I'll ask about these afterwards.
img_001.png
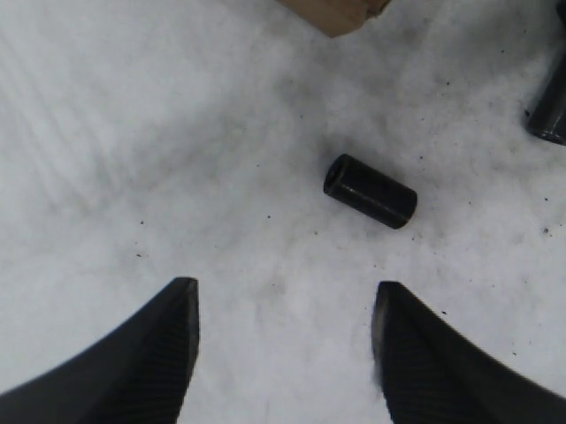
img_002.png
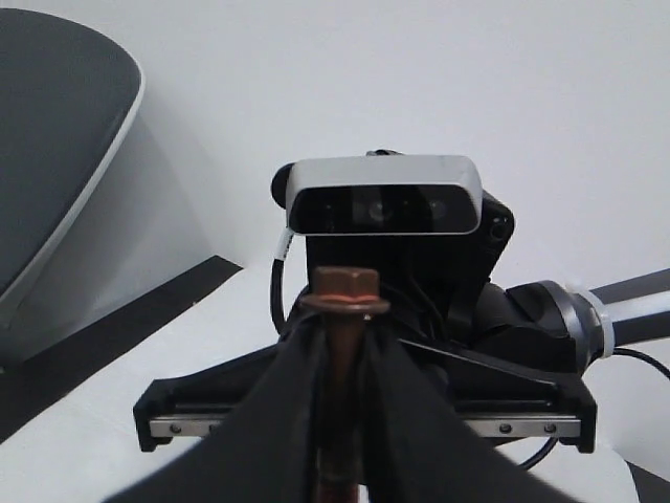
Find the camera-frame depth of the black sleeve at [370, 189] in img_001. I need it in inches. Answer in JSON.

{"estimate_in": 6.4}

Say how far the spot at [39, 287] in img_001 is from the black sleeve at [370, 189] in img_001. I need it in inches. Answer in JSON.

{"estimate_in": 5.2}

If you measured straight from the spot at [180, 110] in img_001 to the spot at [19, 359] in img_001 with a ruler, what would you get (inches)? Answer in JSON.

{"estimate_in": 4.7}

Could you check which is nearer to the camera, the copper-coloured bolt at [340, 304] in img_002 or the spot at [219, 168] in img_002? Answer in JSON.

{"estimate": "copper-coloured bolt at [340, 304] in img_002"}

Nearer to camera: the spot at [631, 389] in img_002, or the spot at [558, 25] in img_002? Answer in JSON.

{"estimate": "spot at [558, 25] in img_002"}

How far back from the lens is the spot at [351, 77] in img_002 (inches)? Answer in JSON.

{"estimate_in": 25.1}

